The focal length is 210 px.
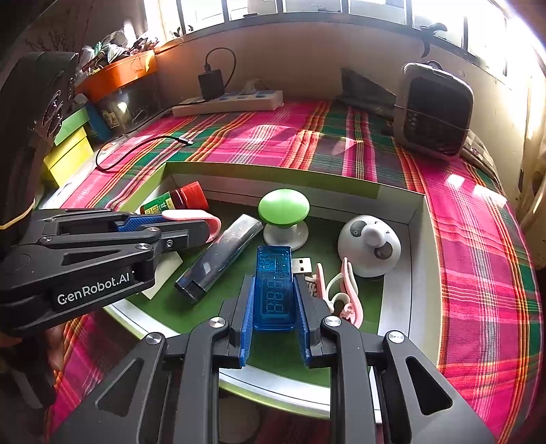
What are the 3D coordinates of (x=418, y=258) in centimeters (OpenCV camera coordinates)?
(10.3, 2.0, 12.0)

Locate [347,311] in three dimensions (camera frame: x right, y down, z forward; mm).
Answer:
(41, 45, 102)

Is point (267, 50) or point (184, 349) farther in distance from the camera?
point (267, 50)

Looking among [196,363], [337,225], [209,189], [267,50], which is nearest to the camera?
[196,363]

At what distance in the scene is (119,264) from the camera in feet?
0.21

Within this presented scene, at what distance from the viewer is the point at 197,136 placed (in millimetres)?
304

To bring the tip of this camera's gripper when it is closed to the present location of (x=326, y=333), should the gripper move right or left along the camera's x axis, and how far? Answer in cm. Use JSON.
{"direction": "right", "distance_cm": 2.0}

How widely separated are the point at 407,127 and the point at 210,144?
0.923 ft

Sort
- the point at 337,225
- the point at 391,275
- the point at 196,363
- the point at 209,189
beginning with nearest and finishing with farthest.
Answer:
1. the point at 196,363
2. the point at 391,275
3. the point at 337,225
4. the point at 209,189

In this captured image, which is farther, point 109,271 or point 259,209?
point 259,209

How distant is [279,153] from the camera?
0.24 m

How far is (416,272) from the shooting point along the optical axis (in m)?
0.12

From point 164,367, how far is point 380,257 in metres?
0.13

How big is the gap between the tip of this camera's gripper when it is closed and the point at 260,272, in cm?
1.6

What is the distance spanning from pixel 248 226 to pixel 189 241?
4.5 centimetres

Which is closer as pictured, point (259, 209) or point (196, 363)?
point (196, 363)

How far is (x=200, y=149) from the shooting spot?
10.67 inches

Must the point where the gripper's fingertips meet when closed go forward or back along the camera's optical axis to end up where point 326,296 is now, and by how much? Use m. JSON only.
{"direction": "back", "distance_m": 0.021}

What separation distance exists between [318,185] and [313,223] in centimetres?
3.0

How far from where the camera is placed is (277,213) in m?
0.13

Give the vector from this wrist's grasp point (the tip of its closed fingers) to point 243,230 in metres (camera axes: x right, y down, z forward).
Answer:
(-0.022, -0.036, 0.024)

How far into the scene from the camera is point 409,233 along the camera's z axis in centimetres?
14.5

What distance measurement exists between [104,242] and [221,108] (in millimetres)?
398

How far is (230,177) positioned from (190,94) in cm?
48.5

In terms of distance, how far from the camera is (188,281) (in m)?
0.13

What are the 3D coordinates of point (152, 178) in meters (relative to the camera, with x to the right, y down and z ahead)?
(-0.118, -0.051, 0.180)

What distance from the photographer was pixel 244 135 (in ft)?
0.92
